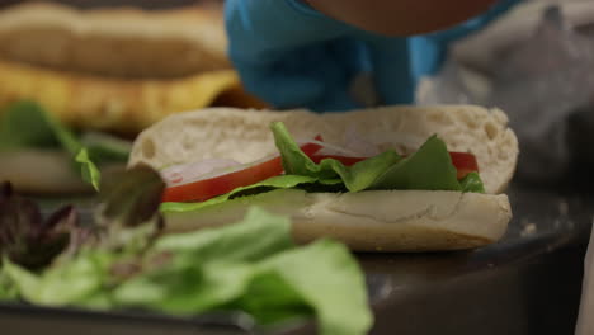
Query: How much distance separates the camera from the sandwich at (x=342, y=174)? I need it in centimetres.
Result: Roughly 52.7 centimetres
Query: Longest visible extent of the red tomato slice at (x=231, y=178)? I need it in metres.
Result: Roughly 0.073 metres
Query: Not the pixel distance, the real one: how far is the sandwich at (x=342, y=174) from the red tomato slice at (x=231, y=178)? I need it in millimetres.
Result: Roughly 49 millimetres
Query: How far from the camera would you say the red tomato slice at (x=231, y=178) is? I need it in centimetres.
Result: Roughly 53.9 centimetres
